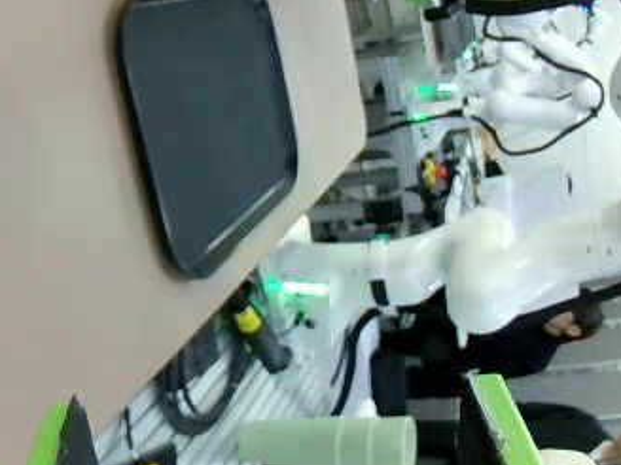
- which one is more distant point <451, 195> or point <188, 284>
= point <451, 195>
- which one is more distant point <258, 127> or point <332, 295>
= point <332, 295>
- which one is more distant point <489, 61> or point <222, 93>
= point <489, 61>
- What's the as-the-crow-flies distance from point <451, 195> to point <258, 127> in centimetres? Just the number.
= 204.3
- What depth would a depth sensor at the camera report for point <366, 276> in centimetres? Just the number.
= 112.0
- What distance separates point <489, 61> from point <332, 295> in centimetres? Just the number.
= 180.3
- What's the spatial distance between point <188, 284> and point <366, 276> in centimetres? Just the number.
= 55.0
